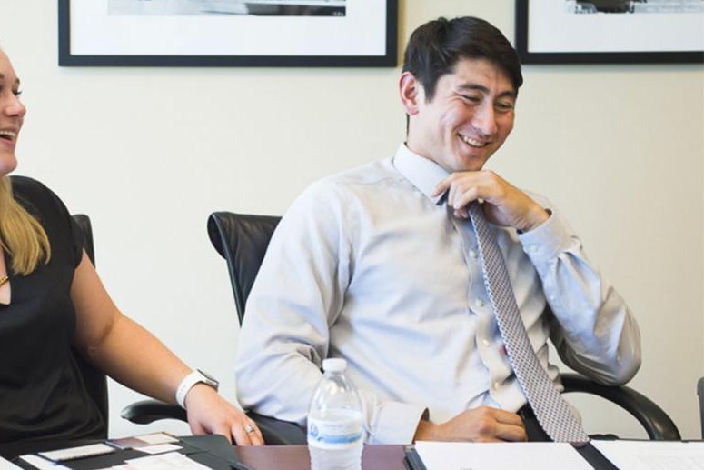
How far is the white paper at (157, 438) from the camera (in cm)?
295.4
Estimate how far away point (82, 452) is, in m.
2.888
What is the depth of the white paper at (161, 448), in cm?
290.5
